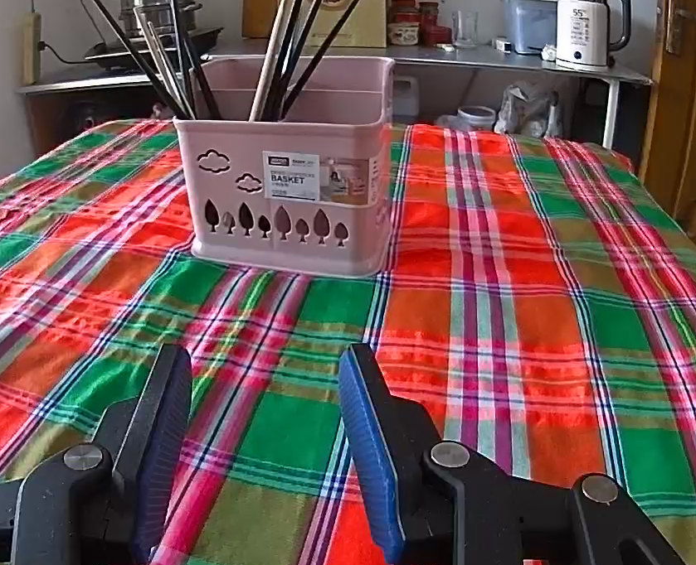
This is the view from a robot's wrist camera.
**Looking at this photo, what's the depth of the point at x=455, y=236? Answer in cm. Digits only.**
40.8

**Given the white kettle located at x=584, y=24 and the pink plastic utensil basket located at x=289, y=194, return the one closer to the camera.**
pink plastic utensil basket

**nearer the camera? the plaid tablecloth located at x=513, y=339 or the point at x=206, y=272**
plaid tablecloth located at x=513, y=339

